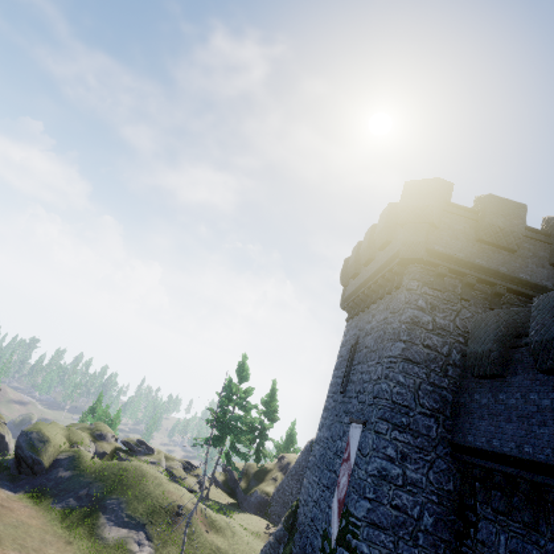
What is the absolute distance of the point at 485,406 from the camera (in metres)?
13.4

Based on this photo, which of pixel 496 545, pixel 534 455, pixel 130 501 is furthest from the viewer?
pixel 130 501

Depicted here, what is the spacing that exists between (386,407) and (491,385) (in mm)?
3213

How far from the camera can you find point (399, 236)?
17.5m

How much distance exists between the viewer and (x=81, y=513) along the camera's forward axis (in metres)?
23.1

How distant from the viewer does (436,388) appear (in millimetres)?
15254

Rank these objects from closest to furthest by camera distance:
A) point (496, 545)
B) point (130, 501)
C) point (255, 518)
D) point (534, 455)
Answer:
point (534, 455)
point (496, 545)
point (130, 501)
point (255, 518)

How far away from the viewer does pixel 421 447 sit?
14.7 m

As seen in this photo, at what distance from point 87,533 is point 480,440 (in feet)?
61.7

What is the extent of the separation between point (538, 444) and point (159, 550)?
17.9 m

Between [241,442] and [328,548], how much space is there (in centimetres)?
2487

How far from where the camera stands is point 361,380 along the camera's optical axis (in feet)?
60.2

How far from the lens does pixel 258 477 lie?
4538 cm

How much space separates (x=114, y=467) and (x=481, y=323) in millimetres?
23175

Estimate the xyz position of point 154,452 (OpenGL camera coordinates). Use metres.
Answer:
(-10.91, -14.89, -38.14)

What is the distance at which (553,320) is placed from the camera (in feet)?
35.0

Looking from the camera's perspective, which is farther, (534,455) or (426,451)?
(426,451)

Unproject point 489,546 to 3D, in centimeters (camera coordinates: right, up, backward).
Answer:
(525, -664, -1247)

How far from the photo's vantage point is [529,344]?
11356mm

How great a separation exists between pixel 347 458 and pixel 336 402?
4.88 metres

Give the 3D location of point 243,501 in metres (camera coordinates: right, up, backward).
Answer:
(-3.41, -20.19, -42.07)

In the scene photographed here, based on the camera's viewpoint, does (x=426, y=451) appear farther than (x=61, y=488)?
No
